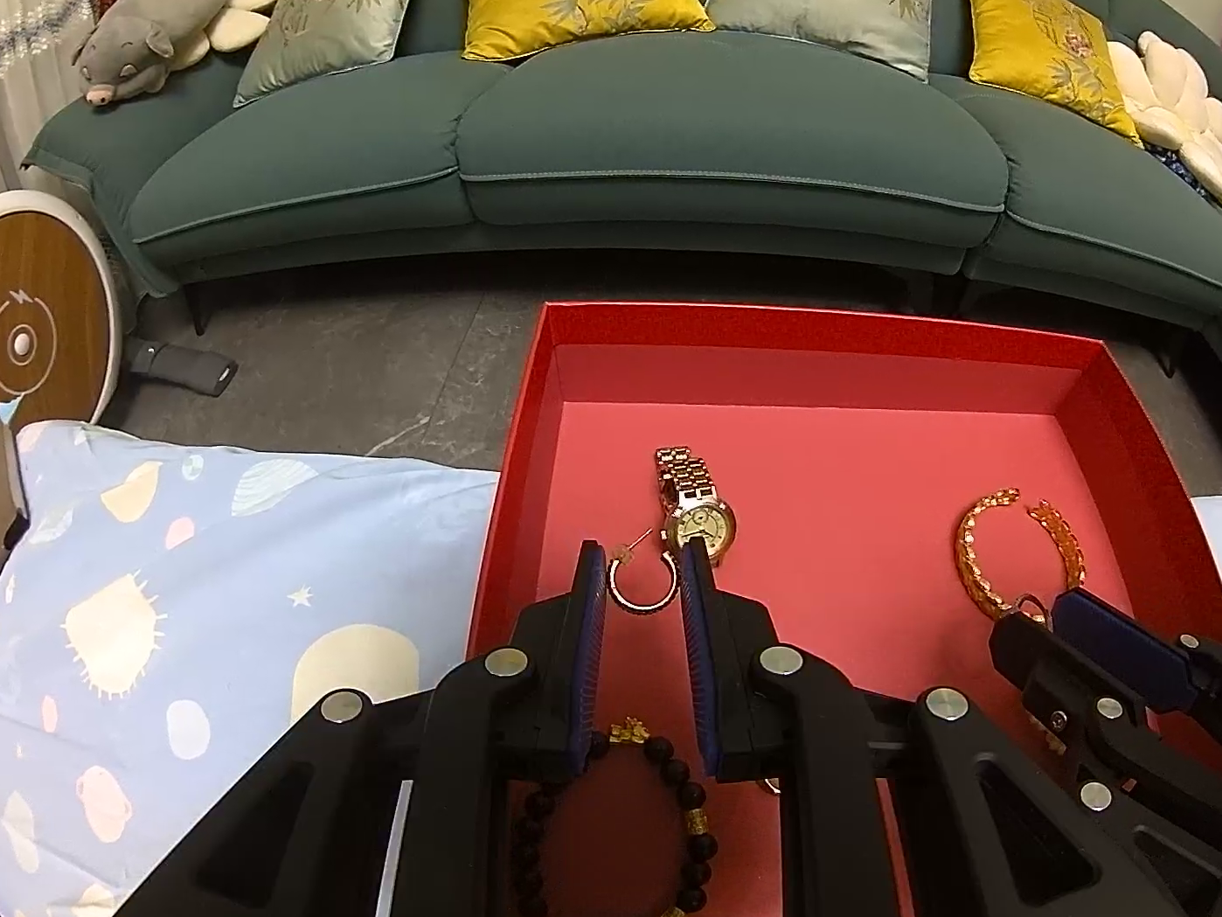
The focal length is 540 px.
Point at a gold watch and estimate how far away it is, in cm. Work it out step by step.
Location: (694, 510)
Endpoints: (663, 508), (727, 503)
Apparent size = sqrt((727 - 663)^2 + (508 - 503)^2) = 64 px
Real size ≈ 2.0 cm
Depth = focal length * real size / apparent size = 540 * 2.0 / 64 = 16.9 cm
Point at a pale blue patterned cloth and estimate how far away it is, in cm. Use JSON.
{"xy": [238, 577], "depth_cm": 15.7}
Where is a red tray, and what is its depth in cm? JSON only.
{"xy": [850, 434], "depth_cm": 20.4}
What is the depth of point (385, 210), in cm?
60.0
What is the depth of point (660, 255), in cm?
97.1
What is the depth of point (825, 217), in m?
0.594
